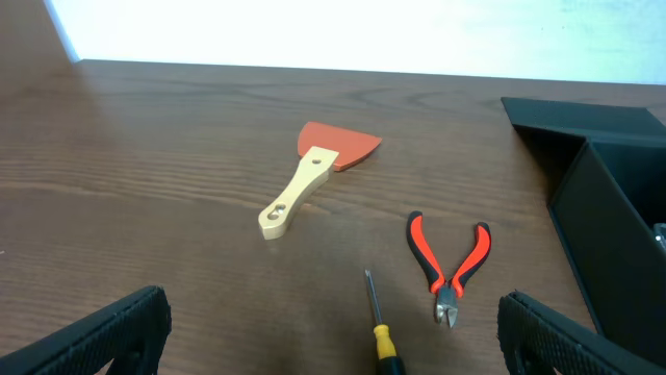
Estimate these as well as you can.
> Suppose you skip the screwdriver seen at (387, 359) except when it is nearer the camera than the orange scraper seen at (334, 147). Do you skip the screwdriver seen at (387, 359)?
No
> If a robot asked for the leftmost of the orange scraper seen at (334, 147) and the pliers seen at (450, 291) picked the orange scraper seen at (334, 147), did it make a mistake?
No
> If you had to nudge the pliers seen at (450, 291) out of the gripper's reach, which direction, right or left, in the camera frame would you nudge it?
Right
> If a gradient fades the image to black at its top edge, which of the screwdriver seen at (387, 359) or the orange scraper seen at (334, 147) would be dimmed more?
The orange scraper
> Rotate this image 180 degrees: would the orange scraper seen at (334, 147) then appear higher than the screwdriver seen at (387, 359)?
No
